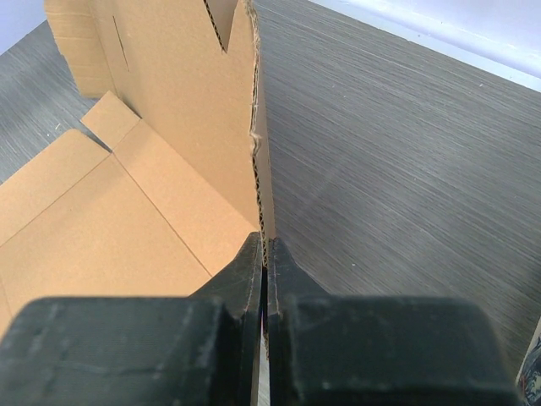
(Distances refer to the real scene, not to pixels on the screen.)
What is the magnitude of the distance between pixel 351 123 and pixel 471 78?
5.56 inches

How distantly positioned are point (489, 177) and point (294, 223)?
0.19m

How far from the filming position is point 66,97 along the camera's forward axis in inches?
19.09

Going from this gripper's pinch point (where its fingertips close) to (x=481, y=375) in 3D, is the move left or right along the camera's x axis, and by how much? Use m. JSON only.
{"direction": "right", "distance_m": 0.022}

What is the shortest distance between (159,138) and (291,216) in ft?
0.65

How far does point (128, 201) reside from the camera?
0.38 metres

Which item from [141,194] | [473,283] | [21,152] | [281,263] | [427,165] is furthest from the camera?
[21,152]

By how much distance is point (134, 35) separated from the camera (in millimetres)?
313

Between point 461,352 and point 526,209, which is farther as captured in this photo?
point 526,209

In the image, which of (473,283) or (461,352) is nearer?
(461,352)

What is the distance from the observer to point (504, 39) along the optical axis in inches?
14.35

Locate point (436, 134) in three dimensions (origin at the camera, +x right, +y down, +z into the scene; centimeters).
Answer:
(17.2, -7.1, 34.4)

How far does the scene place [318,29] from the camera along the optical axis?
0.44 meters

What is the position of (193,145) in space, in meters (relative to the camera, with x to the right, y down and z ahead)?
(-0.080, -0.058, 0.338)

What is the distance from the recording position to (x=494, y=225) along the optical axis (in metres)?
0.30

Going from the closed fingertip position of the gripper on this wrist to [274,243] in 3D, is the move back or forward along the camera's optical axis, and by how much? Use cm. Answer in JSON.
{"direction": "back", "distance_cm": 1.9}

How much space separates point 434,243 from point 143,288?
11.25 inches

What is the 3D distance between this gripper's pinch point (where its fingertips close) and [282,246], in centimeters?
2.1

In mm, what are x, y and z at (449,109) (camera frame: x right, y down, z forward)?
(191, -100, 353)

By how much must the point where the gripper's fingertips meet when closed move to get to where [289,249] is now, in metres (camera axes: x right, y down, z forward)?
(0.020, 0.027, 0.175)

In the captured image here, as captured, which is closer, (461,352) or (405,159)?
(461,352)

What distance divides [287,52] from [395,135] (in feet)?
0.61

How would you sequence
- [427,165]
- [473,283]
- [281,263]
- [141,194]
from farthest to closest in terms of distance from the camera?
[141,194] → [427,165] → [473,283] → [281,263]

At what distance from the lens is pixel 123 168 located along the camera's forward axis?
0.40 metres

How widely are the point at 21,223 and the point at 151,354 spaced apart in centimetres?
46.4

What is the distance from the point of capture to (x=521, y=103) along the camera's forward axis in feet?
1.11

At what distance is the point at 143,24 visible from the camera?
0.944 ft
